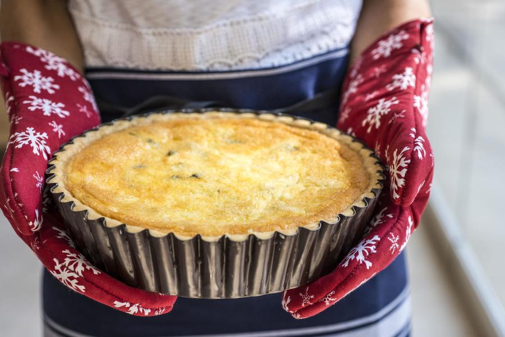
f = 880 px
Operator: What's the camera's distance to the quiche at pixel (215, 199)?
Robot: Around 64.9 cm
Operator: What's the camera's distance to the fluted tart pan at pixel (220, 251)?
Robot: Around 59.8 cm
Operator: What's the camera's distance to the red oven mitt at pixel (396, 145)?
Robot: Around 64.7 cm
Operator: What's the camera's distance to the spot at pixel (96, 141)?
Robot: Around 72.1 cm
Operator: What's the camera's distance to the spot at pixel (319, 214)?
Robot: Around 62.4 cm
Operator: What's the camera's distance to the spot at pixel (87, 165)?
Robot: Around 68.4 cm
